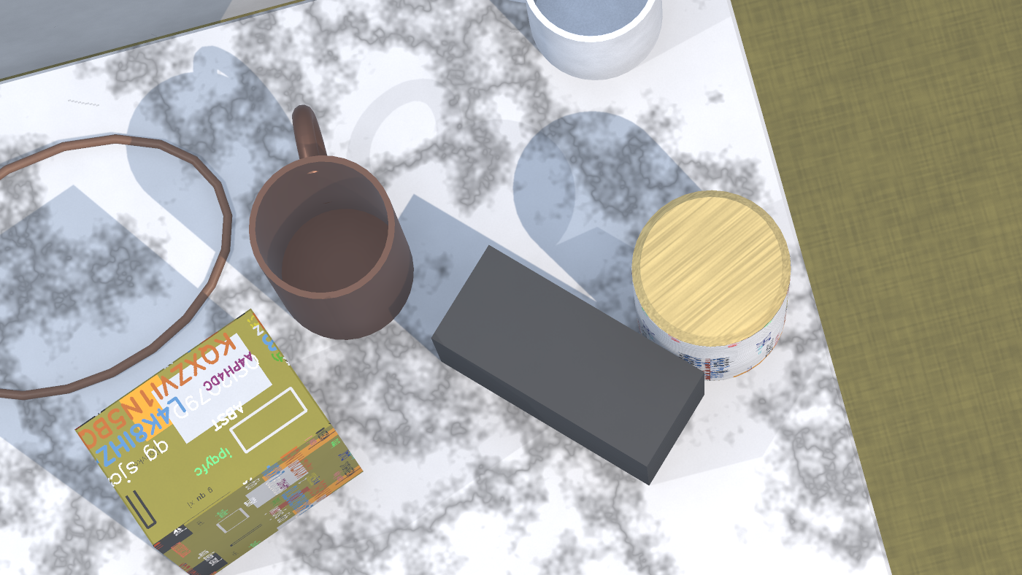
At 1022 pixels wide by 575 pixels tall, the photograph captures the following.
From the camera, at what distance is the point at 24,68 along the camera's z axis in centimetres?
284.8

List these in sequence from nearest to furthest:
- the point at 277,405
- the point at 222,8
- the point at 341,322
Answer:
the point at 277,405 < the point at 341,322 < the point at 222,8

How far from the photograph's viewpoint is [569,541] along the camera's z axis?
5.975 ft

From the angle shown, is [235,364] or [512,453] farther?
[512,453]

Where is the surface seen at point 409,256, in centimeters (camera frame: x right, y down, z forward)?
(-5.0, -1.5, 182.2)

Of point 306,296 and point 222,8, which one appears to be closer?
point 306,296

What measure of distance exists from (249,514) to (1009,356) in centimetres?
114.9

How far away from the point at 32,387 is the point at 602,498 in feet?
0.945

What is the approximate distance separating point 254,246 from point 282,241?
0.095 m

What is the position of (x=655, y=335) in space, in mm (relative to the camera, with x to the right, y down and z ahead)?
(68, 23, 1763)

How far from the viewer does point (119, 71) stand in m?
1.876

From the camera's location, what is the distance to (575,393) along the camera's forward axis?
1.764 metres

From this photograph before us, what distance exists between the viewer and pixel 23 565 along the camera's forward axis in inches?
72.18

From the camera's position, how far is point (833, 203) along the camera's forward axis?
280.8 cm

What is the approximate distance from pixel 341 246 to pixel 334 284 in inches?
0.78

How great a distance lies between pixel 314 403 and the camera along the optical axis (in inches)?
66.05

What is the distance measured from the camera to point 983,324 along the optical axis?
2785 millimetres
